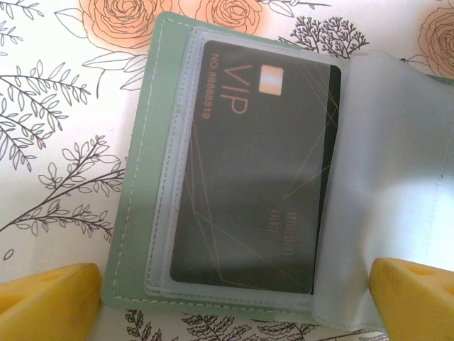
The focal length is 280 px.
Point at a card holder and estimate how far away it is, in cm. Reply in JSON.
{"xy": [135, 213], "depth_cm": 9.2}
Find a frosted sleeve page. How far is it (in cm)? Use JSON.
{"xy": [396, 163], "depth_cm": 9.9}
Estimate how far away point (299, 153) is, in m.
0.100
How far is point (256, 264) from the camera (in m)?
0.093
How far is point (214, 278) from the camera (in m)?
0.091
